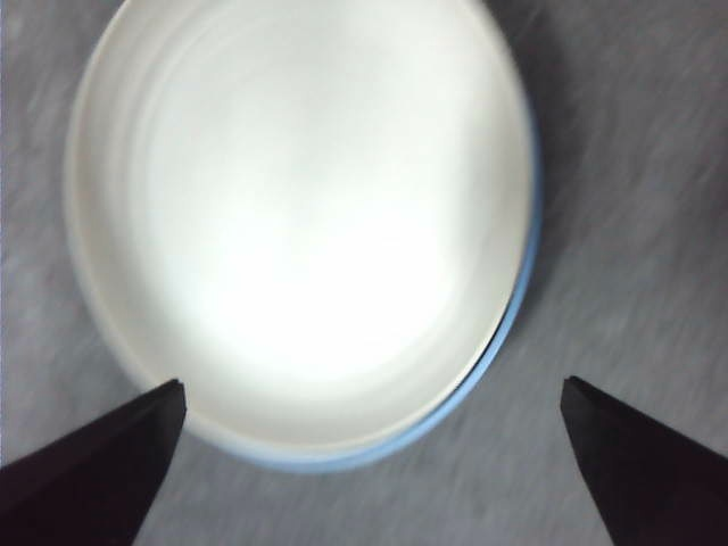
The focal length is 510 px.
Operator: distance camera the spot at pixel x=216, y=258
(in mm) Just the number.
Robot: 252
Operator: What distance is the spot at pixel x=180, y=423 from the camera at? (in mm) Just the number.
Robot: 121
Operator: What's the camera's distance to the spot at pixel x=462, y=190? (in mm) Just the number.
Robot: 206
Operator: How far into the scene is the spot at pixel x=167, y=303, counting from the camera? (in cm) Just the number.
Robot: 25.9
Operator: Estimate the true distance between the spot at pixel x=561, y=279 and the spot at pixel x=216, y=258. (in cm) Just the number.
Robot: 15.9
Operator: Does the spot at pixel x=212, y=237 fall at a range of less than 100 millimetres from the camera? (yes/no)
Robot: no
